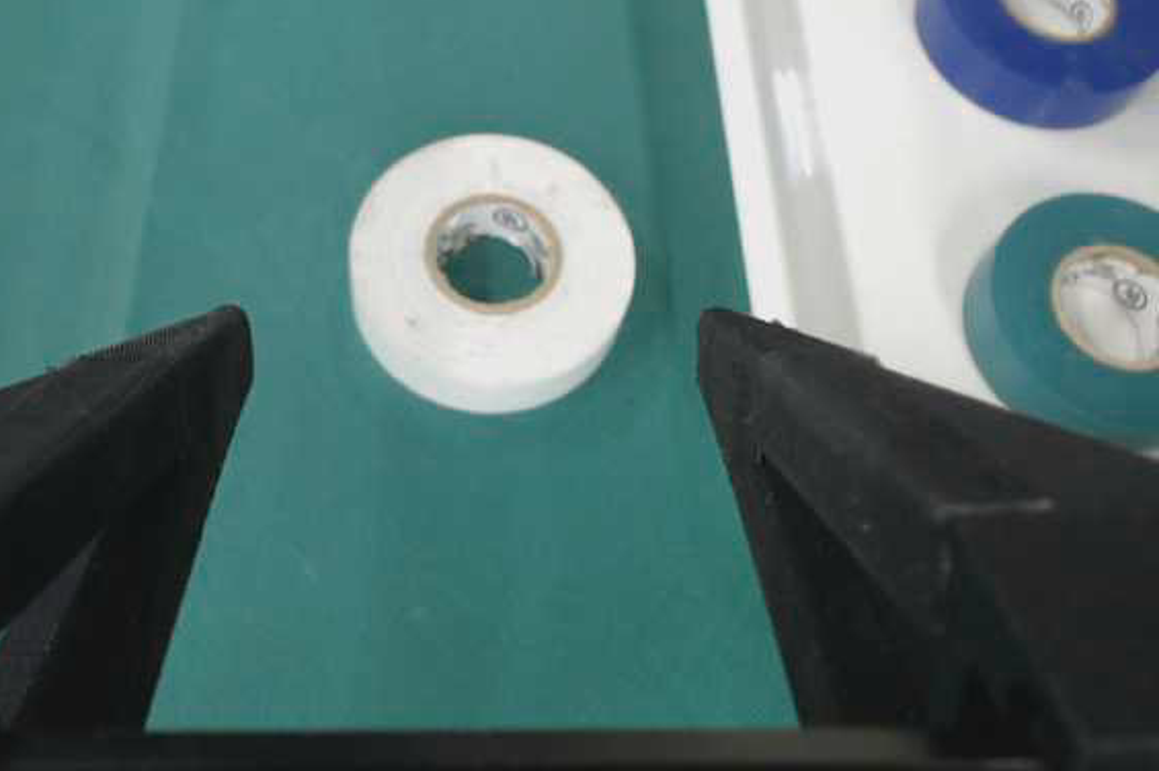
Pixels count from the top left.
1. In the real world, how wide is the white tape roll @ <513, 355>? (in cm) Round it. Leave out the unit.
7
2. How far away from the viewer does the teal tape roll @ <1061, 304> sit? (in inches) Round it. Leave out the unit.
14
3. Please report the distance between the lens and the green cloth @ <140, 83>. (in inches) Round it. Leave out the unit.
15
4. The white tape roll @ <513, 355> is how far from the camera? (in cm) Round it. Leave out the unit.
33
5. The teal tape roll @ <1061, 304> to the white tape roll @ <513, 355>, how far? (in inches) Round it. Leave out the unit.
6
